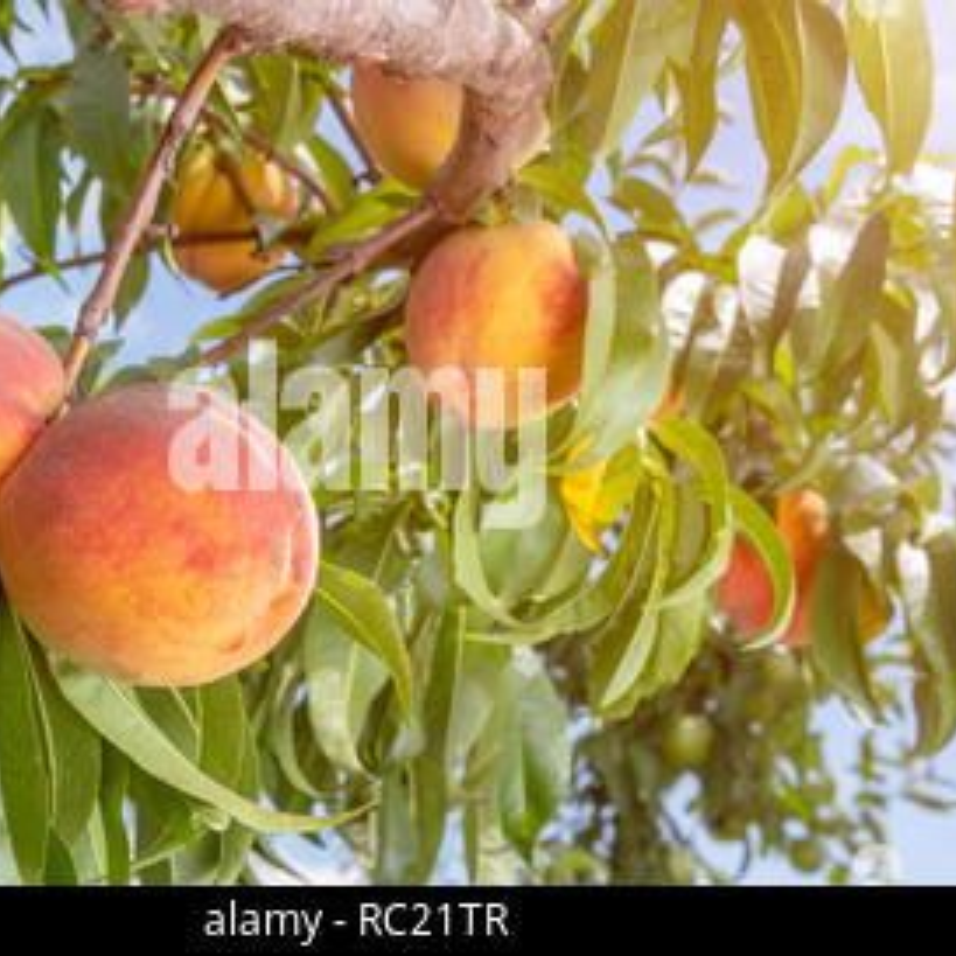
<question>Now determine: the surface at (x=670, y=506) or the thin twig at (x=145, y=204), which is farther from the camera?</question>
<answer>surface at (x=670, y=506)</answer>
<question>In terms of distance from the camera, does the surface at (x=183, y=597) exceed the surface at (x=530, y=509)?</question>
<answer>No</answer>
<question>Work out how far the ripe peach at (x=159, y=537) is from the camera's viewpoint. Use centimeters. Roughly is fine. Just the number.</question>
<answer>43</answer>
